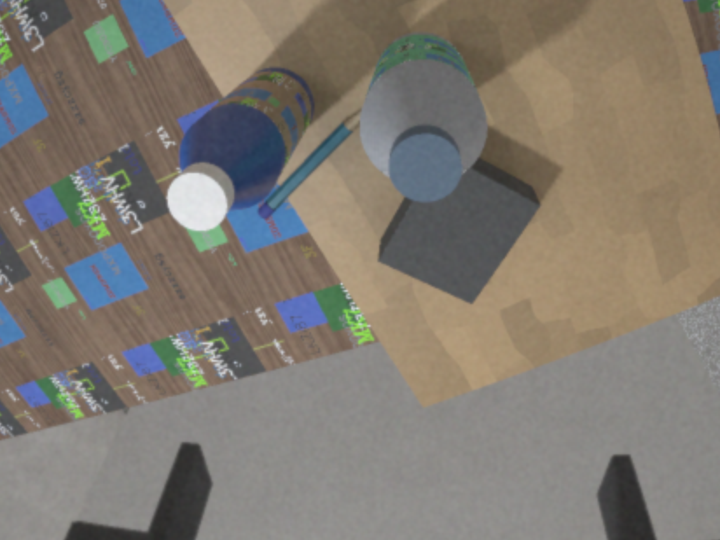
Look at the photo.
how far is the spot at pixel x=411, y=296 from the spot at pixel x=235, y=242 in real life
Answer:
15.5 cm
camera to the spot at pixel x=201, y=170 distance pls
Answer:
26.4 cm
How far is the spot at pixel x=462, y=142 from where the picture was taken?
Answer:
25.8 cm
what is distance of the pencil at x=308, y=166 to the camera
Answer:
43.2 cm
